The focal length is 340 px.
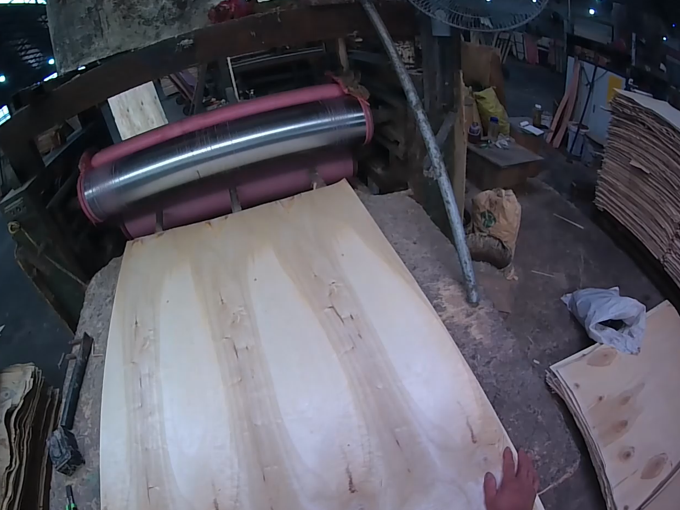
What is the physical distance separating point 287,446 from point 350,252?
57.9cm

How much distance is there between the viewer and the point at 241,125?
44.08 inches

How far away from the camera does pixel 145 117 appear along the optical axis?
3.921 meters

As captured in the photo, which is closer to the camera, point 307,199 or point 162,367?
point 162,367

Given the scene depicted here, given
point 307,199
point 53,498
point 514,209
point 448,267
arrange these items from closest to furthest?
1. point 53,498
2. point 448,267
3. point 307,199
4. point 514,209

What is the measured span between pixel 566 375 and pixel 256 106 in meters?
1.830

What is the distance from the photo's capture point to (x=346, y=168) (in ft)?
4.978

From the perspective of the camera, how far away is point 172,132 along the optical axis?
43.56 inches

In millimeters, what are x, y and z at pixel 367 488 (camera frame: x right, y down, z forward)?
(60, 415, 499)

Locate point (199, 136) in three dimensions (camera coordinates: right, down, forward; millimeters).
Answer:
(-491, -436, 1082)

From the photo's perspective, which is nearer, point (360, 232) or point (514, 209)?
point (360, 232)

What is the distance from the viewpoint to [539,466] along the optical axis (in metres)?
0.493

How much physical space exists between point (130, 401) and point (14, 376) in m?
0.869

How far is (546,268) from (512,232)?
61.4 centimetres

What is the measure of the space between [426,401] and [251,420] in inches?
14.35

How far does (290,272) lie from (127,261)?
611 mm

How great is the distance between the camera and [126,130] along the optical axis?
12.145ft

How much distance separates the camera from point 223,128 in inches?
43.14

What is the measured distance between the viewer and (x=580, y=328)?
5.817 feet

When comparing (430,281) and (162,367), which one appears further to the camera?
(430,281)

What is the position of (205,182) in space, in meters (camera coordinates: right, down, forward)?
(-0.506, -0.284, 1.191)

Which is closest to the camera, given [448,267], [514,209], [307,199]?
[448,267]

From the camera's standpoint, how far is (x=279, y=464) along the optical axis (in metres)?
0.546
